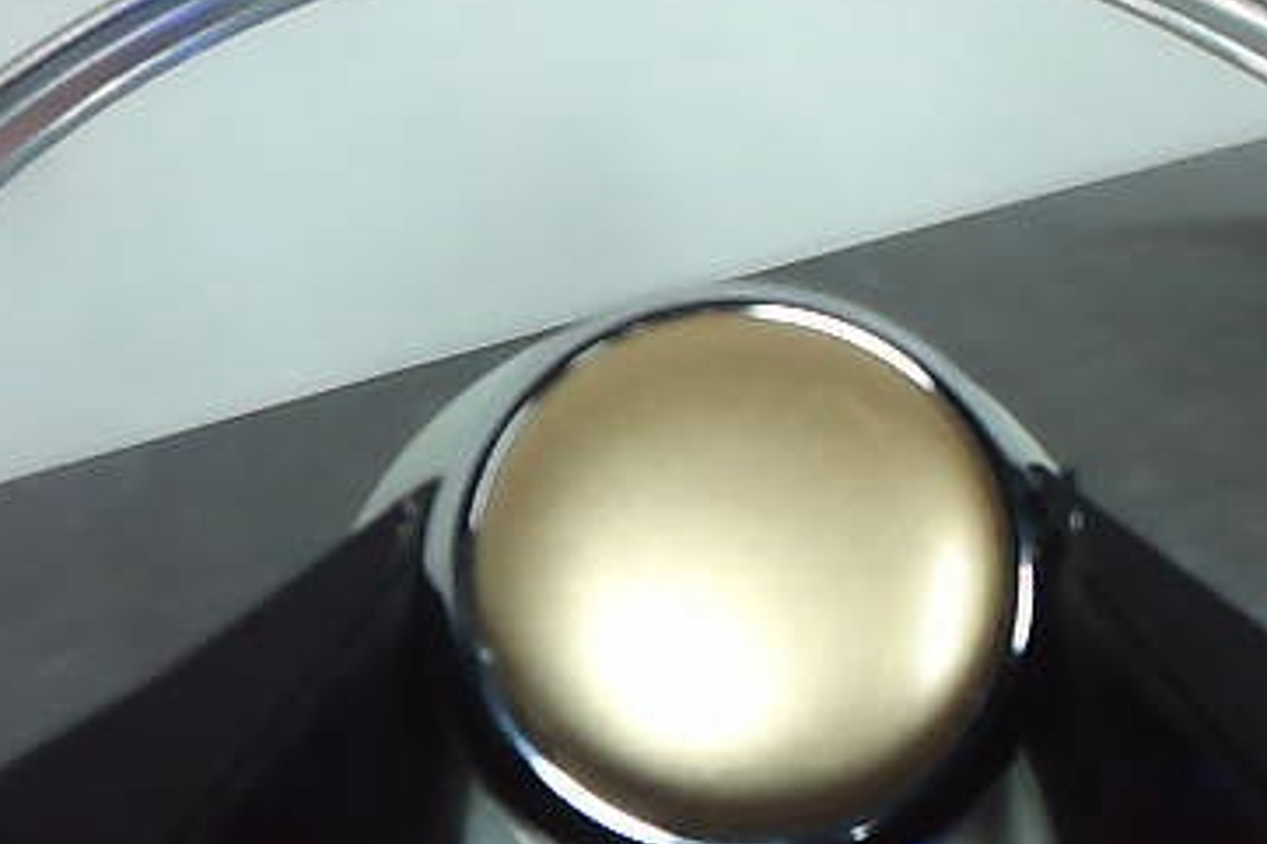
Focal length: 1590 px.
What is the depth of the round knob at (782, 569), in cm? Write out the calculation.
True size ~ 3.4 cm
Endpoints: (478, 630), (1014, 523)
Size in the image = sqrt((1014 - 478)**2 + (630 - 523)**2) = 547 px
Distance from the camera = focal length * true size / size in the image = 1590 * 3.4 / 547 = 9.9 cm
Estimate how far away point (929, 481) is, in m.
0.101
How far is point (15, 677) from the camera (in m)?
0.697
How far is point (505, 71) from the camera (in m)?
0.773
